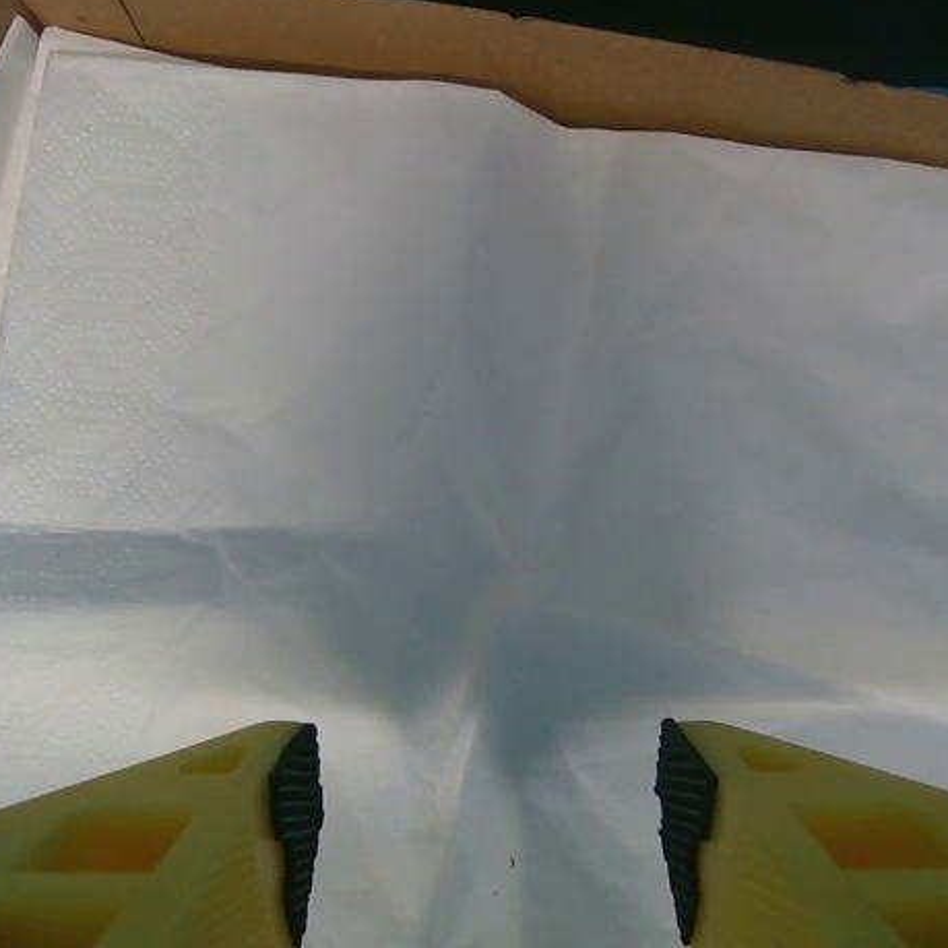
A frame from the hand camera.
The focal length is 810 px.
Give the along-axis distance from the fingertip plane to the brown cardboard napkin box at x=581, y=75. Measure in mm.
96 mm in the pointing direction.
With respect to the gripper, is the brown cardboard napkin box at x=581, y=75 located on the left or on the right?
From what I can see, right.
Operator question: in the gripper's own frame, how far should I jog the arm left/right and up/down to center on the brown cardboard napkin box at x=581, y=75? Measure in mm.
It's 17 mm right and 70 mm up.
